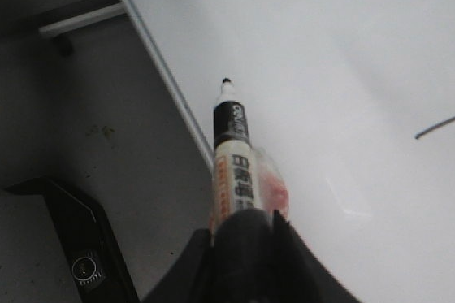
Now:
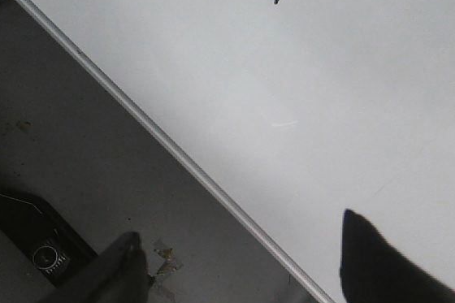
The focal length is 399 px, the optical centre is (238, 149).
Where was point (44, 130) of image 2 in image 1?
[124, 141]
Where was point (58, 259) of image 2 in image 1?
[94, 274]
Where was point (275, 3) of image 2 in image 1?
[416, 138]
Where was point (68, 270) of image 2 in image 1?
[99, 288]
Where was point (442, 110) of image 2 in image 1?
out of view
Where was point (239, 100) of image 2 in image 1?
[335, 215]
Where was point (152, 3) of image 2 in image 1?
[276, 89]
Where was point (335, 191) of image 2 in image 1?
out of view
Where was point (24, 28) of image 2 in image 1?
[139, 44]
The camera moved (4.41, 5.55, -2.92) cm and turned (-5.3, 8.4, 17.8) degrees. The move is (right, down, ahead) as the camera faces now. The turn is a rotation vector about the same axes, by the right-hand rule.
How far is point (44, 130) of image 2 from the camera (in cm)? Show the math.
Same point in image 1: (124, 141)
Lens distortion: small
Corrected for the turn = (124, 141) rotated by (5.3, -8.4, -17.8) degrees = (55, 150)
Parallax in y = 150 − 130 = 20 px
Pixels from centre = 150 − 149 = 1 px
Depth = (focal length × move down − pixels from centre × move ahead) / parallax = (399 × 5.55 − 1 × (-2.92)) / 20 = (2214.45 − (-2.92)) / 20 = 2217.37 / 20 = 110.9 cm
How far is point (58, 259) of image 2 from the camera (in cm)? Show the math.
Same point in image 1: (94, 274)
Lens distortion: small
Corrected for the turn = (94, 274) rotated by (5.3, -8.4, -17.8) degrees = (72, 289)
Parallax in y = 289 − 259 = 30 px
Pixels from centre = 289 − 149 = 140 px
Depth = (focal length × move down − pixels from centre × move ahead) / parallax = (399 × 5.55 − 140 × (-2.92)) / 30 = (2214.45 − (-408.8)) / 30 = 2623.25 / 30 = 87.4 cm
